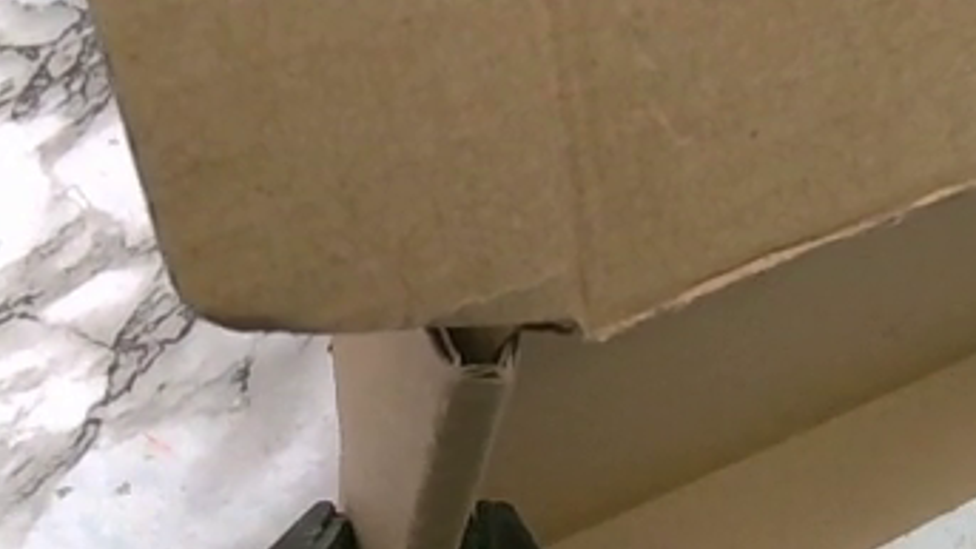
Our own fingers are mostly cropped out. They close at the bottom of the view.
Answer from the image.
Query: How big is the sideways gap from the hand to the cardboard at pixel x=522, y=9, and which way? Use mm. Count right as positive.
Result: 11
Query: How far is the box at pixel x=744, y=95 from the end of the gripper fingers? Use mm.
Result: 86
